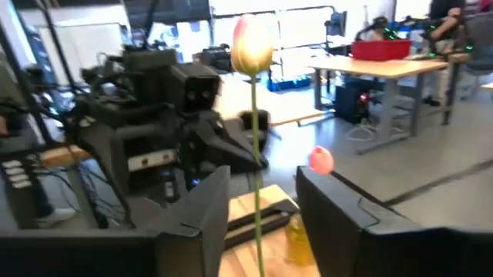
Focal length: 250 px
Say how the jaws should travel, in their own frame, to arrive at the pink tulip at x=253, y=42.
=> left 0.2in, up 2.2in, forward 4.4in
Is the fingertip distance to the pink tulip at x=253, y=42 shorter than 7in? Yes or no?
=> yes
